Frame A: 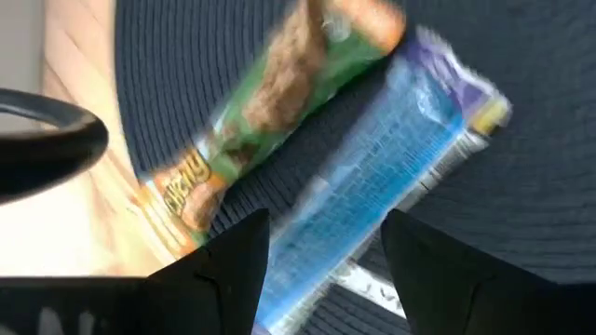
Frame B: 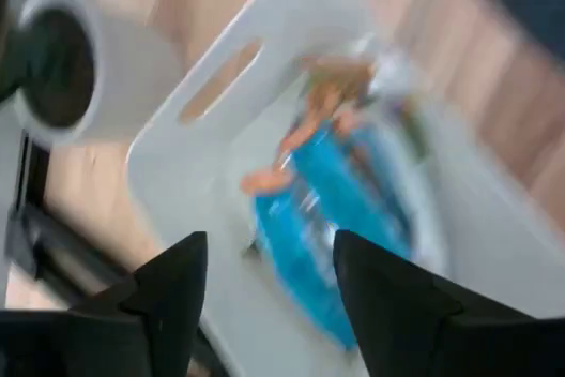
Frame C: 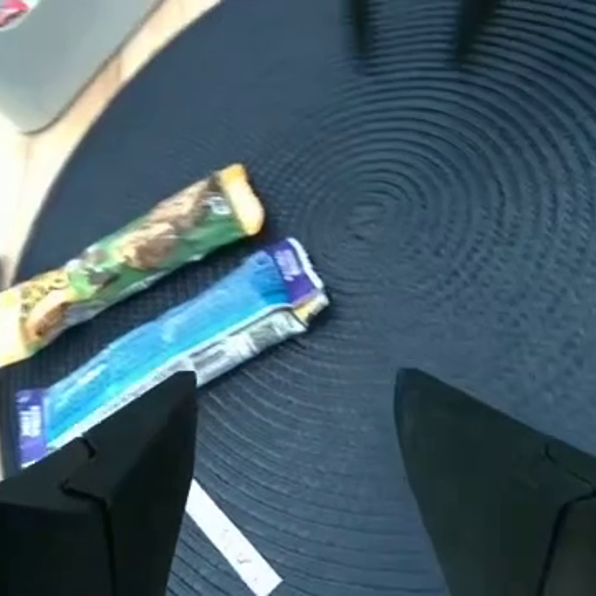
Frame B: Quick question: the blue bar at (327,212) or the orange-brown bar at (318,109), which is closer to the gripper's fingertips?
The blue bar.
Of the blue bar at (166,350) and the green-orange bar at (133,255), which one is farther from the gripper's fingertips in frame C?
The green-orange bar.
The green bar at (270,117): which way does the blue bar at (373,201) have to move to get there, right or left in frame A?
Left.
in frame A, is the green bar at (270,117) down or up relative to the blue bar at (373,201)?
Up.
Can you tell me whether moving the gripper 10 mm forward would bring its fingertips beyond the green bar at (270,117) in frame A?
No.
